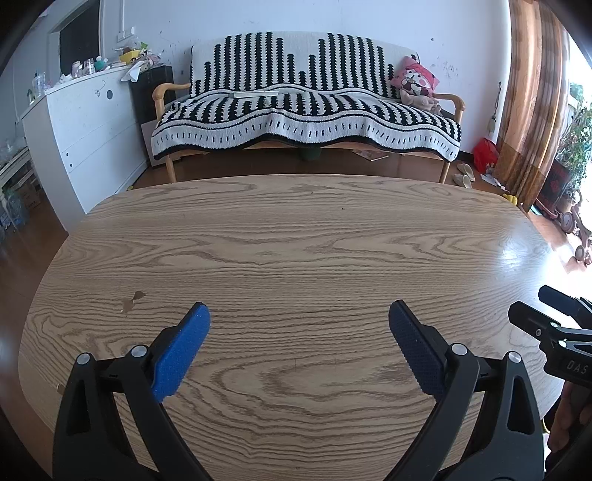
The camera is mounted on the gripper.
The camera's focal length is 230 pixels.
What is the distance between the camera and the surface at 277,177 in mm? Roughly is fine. about 429 millimetres
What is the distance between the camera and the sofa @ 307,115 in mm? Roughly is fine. about 880 millimetres
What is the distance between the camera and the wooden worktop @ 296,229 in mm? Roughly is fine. about 324 millimetres
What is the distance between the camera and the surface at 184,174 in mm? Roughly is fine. about 1359 millimetres
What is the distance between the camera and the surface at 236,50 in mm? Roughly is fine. about 1046 millimetres
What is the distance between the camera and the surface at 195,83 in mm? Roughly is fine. about 1117 millimetres
